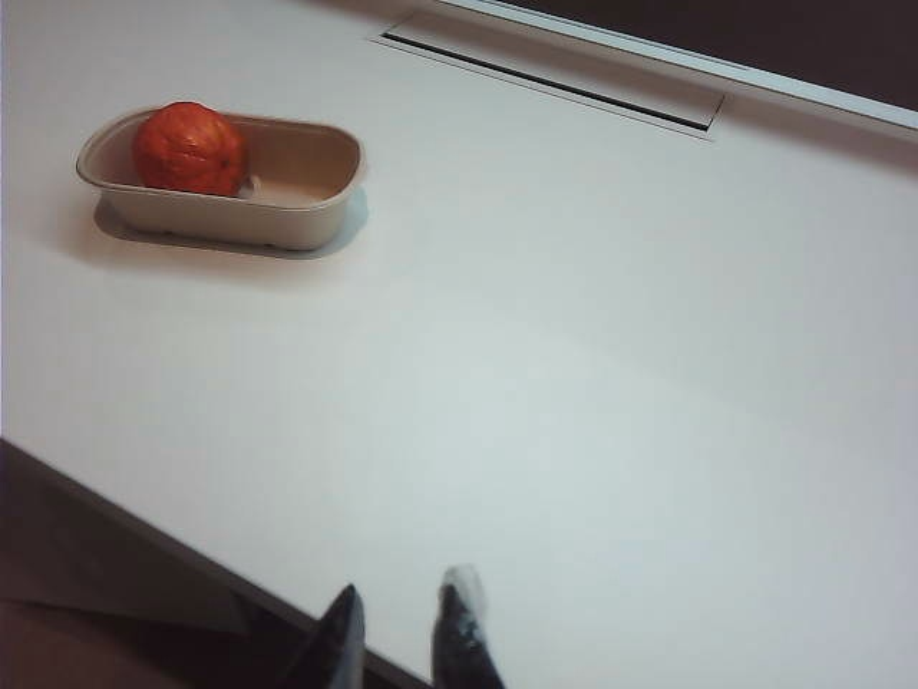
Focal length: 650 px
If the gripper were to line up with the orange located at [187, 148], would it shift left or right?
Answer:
left
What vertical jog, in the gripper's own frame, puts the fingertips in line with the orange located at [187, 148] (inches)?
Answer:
1.4 down
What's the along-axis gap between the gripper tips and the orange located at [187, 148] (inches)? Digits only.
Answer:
14.5
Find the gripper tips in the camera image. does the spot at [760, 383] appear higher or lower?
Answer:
higher
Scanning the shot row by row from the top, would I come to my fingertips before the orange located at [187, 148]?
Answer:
no
